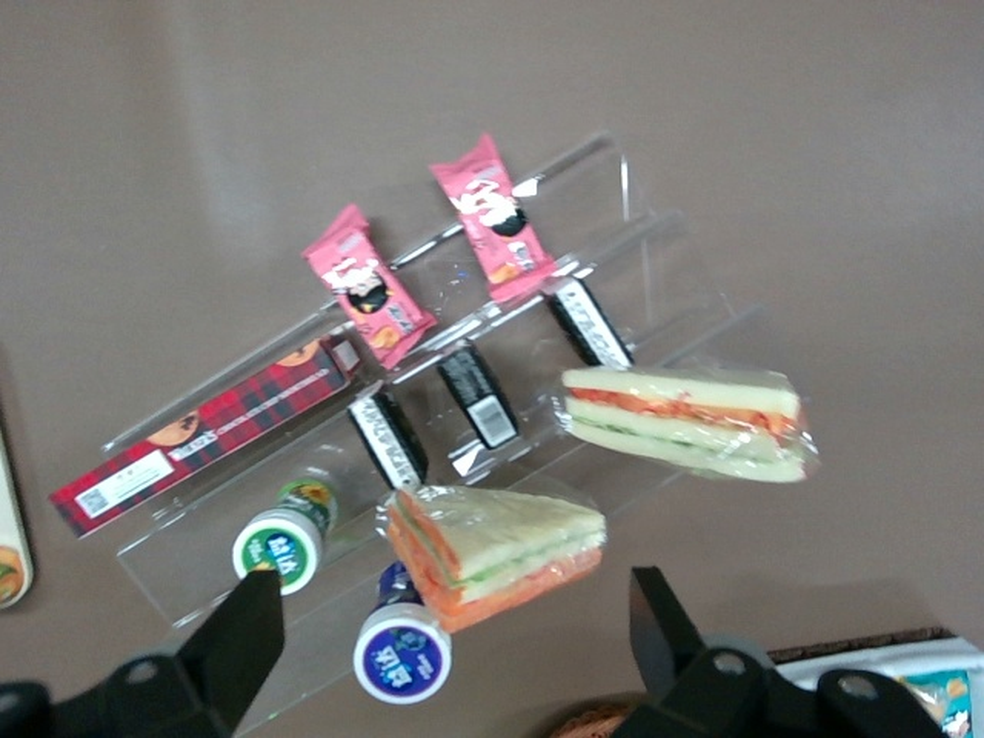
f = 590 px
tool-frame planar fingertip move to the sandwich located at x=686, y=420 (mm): 116 right and 0 up
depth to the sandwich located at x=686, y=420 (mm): 339
